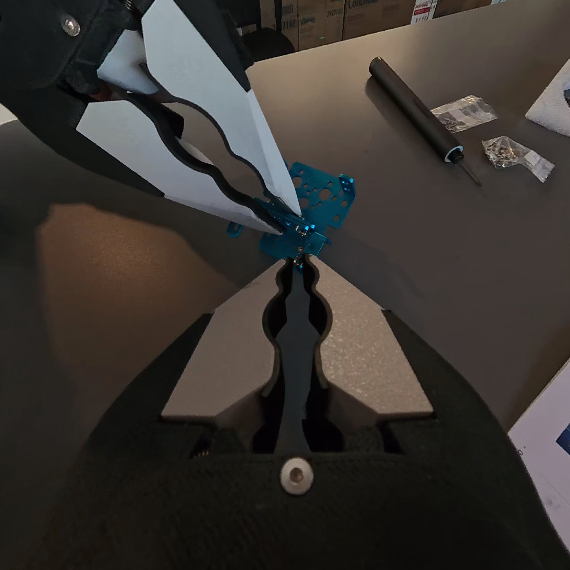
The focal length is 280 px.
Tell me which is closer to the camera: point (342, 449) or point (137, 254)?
point (342, 449)

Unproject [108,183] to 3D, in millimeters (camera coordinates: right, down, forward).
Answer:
(-145, -85, 240)

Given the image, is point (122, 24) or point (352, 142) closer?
point (122, 24)

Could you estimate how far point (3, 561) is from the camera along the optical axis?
0.423ft

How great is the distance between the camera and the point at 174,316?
0.179 metres

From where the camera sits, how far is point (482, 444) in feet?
0.184

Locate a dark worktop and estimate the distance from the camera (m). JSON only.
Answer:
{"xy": [436, 274], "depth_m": 0.181}

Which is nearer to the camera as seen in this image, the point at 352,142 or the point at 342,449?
the point at 342,449

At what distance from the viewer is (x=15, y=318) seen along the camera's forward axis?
18.5 cm

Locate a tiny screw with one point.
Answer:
(297, 260)

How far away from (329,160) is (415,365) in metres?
0.210

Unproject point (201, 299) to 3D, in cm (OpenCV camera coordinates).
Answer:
(-5.3, 0.9, 18.4)

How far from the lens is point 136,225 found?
0.216m

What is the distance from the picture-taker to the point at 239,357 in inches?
3.15

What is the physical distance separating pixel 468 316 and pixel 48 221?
1.006ft

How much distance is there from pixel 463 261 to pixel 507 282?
0.098ft

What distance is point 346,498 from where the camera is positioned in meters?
0.047

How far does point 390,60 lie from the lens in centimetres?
31.3

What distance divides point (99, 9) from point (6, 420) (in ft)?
0.641
